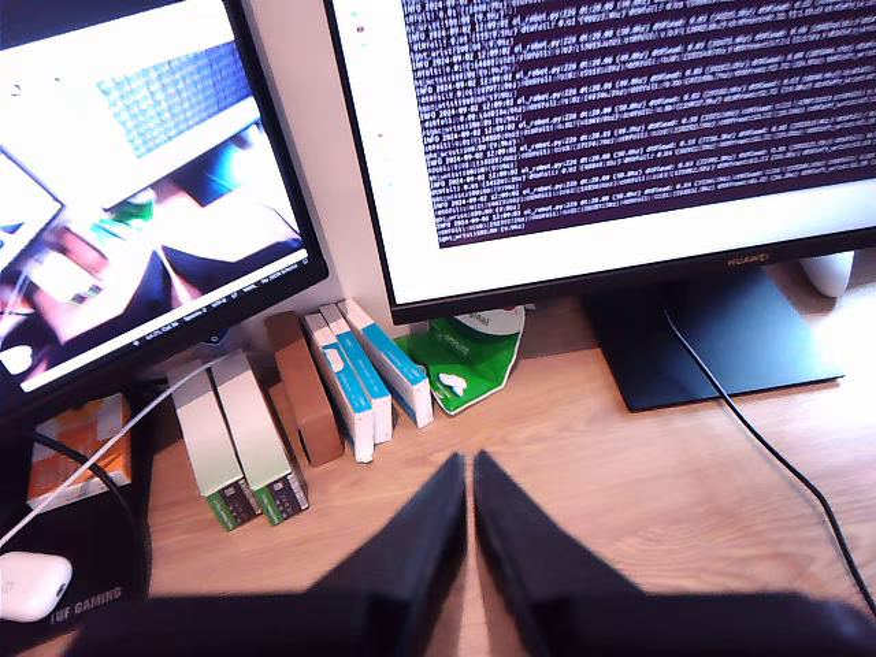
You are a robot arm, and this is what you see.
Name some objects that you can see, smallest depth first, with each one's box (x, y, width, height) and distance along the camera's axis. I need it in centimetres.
1. white computer mouse: [0, 345, 33, 30]; 40.4 cm
2. green plastic packet: [112, 188, 45, 42]; 41.0 cm
3. black computer monitor: [0, 0, 327, 431]; 41.5 cm
4. black computer monitor: [326, 0, 550, 322]; 41.9 cm
5. white computer mouse: [0, 552, 73, 71]; 43.6 cm
6. white and green box: [211, 352, 98, 172]; 46.6 cm
7. white and green box: [168, 364, 93, 167]; 47.0 cm
8. white and green box: [304, 313, 70, 150]; 50.7 cm
9. brown box: [266, 312, 78, 153]; 51.9 cm
10. white and green box: [337, 300, 97, 128]; 52.7 cm
11. white and green box: [319, 304, 74, 141]; 53.2 cm
12. orange box: [27, 394, 106, 117]; 53.7 cm
13. green plastic packet: [396, 307, 128, 108]; 59.6 cm
14. white computer mouse: [801, 252, 53, 46]; 59.7 cm

